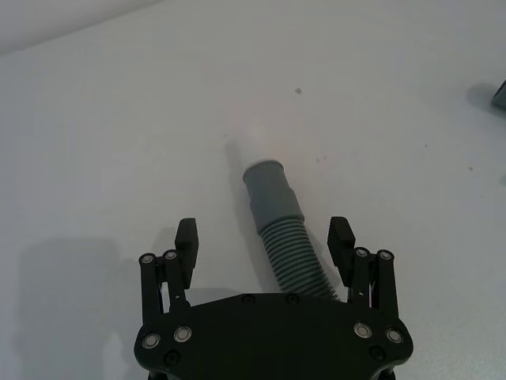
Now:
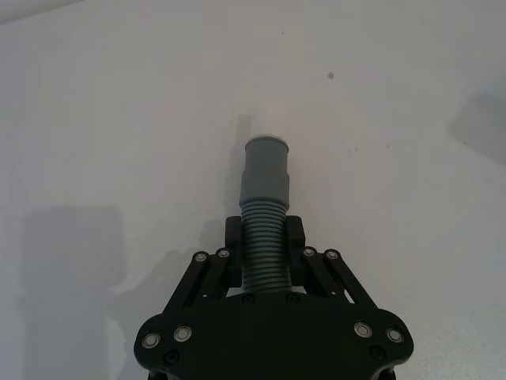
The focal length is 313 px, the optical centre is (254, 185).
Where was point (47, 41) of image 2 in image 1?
[30, 75]
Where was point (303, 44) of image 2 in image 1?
[272, 65]
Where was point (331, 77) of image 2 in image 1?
[299, 92]
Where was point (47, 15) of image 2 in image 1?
[30, 52]
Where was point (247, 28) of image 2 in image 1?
[220, 53]
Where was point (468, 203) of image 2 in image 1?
[430, 201]
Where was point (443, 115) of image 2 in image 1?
[404, 123]
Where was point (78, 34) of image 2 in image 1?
[60, 67]
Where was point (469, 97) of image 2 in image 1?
[426, 105]
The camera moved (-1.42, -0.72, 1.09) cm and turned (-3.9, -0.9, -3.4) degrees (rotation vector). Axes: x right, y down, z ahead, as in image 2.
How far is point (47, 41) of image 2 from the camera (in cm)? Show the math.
Same point in image 1: (30, 75)
Lens distortion: small
Without the rotation = (30, 75) rotated by (3.9, 0.9, 3.4) degrees = (39, 38)
Disparity in x = 39 - 47 = -8 px, too small to triangulate
Depth by eye ~ 27.3 cm
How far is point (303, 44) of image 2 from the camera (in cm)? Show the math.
Same point in image 1: (272, 65)
Lens distortion: small
Without the rotation = (272, 65) rotated by (3.9, 0.9, 3.4) degrees = (285, 41)
Disparity in x = 285 - 303 = -18 px
Pixels from centre = 285 - 254 = 31 px
Depth = (focal length * move right - pixels from centre * move ahead) / disparity = (313 * (-1.42) - 31 * 1.09) / (-18) = (-444.46 - 33.79) / (-18) = -478.25 / (-18) = 26.6 cm
